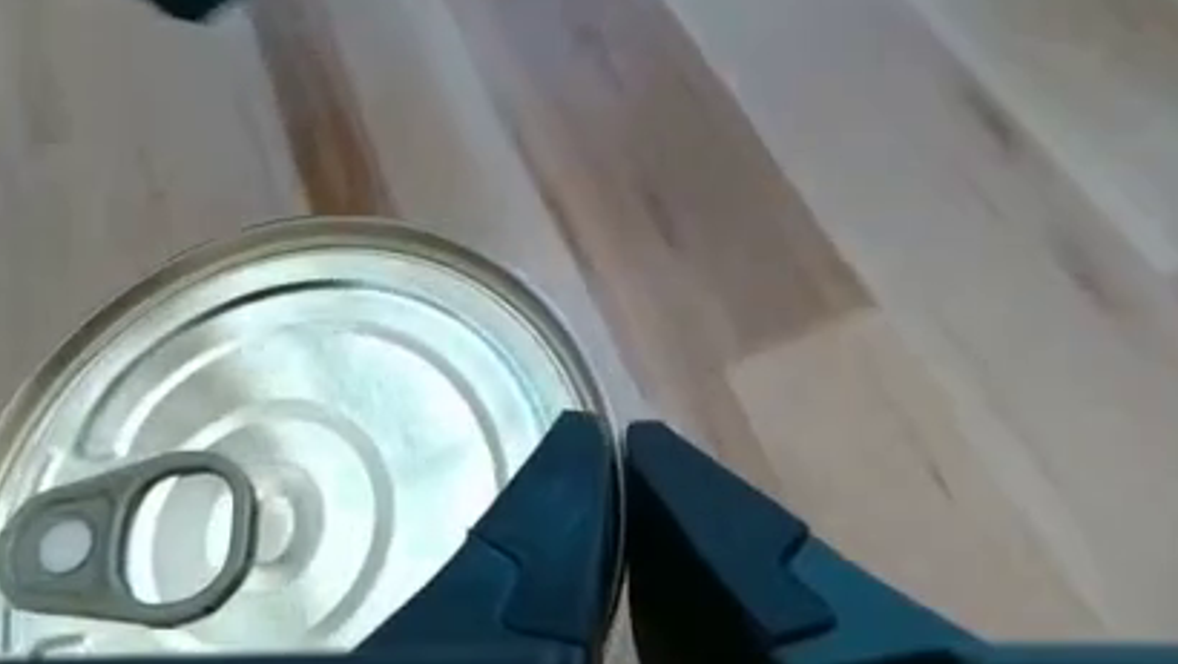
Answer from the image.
1. If this photo were flipped vertically, which side would the silver pull-tab lid be on, left or right?
Left.
2. To get the silver pull-tab lid out of the picture by the shortest sideways route, do I slide it left or right?
Left.
